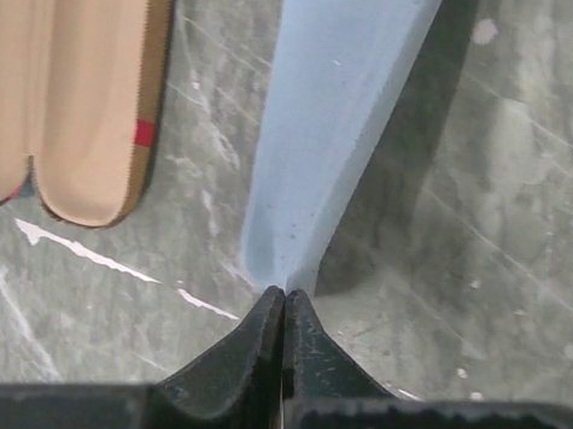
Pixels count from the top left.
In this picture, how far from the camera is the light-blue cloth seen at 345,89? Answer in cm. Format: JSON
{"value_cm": 17.7}

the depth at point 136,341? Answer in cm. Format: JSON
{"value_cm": 23.3}

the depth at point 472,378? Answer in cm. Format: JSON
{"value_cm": 15.9}

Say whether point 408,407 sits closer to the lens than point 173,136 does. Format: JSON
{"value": true}

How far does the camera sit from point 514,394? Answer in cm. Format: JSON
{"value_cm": 15.3}

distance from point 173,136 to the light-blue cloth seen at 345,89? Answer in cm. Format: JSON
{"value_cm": 7.9}

